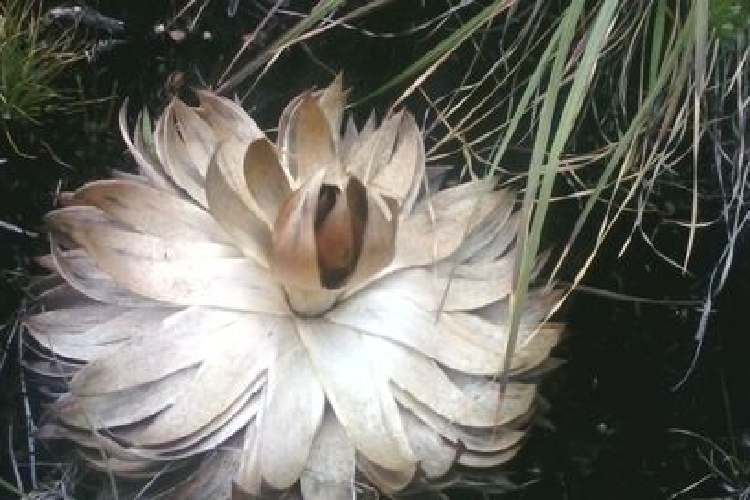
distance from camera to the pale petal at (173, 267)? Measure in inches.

approx. 47.8 inches

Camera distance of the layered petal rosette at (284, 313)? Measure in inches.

approx. 48.4 inches

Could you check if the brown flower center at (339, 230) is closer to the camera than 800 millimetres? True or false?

false

